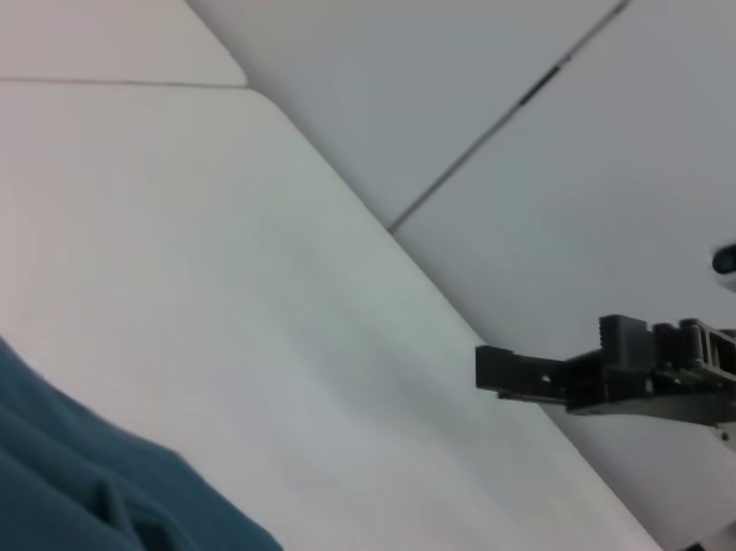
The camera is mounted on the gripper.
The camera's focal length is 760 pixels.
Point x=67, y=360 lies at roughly 33 cm from the camera.
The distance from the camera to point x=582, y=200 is 64 cm.
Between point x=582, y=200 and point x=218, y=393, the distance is 38 cm.
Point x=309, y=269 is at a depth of 54 cm.
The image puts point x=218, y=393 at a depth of 38 cm.
